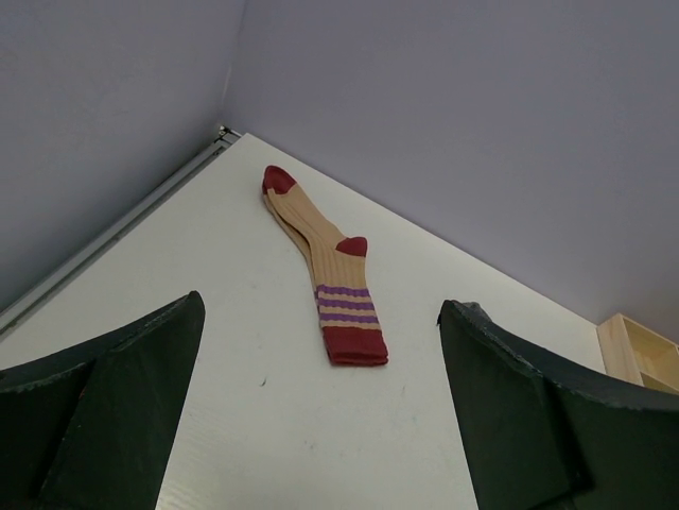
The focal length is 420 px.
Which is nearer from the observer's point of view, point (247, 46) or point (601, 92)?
point (601, 92)

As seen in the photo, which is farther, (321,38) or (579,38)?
(321,38)

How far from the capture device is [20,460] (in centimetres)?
6.5

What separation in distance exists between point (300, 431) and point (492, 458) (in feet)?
1.119

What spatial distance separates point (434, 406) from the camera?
486 mm

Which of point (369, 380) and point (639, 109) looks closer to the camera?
point (369, 380)

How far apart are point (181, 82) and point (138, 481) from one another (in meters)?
0.525

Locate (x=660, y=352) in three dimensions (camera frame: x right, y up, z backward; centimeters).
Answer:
(54.4, -15.9, -69.2)

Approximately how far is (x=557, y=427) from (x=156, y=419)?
97mm

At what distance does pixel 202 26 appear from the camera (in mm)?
502

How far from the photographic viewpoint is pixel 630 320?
68.6 cm

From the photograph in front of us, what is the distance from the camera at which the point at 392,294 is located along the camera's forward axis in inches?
22.85

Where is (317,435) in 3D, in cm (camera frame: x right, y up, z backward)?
(-2.0, -17.6, -41.2)

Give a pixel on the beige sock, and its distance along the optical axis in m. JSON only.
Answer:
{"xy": [324, 271], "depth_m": 0.544}

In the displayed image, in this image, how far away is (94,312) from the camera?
1.331 ft

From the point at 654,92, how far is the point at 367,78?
1.175 ft

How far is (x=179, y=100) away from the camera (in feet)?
1.768

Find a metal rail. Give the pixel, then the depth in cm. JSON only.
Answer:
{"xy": [116, 236], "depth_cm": 48.9}

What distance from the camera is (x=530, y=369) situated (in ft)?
0.274
